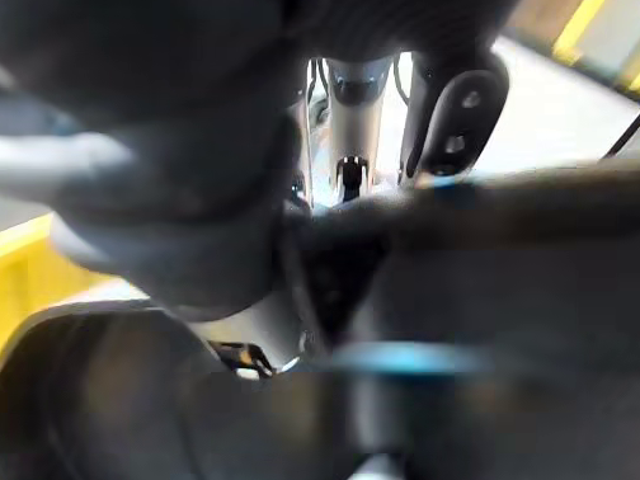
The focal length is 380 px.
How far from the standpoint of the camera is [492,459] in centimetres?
14.5

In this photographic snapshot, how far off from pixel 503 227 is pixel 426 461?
4.42 inches

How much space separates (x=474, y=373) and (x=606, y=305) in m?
0.04

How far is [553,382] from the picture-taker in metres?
0.11

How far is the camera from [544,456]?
0.446 feet

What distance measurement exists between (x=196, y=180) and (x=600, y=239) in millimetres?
90

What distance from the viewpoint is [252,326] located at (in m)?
0.09

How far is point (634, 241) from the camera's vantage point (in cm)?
8.8

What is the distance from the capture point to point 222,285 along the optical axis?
7.9cm

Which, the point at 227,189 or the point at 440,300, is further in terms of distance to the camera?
the point at 440,300

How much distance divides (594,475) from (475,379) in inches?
2.36

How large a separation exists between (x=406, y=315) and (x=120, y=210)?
0.253 feet

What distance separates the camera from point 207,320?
8.6cm

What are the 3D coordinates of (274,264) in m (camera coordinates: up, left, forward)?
(-0.005, 0.010, 0.086)

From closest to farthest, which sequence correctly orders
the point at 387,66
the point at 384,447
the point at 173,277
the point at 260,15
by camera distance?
the point at 260,15
the point at 173,277
the point at 387,66
the point at 384,447

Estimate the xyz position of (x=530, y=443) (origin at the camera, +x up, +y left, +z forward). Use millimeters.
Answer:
(-71, -73, 135)

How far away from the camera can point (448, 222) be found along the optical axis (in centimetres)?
9.7

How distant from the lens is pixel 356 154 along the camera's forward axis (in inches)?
4.91

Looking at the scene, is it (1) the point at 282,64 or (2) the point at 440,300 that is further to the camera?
(2) the point at 440,300

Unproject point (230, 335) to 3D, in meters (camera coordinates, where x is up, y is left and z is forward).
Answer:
(-0.023, 0.022, 0.092)

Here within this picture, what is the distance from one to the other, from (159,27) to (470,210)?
78 mm

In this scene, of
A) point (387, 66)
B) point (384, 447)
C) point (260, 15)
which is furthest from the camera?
point (384, 447)

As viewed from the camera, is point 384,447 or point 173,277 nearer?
point 173,277
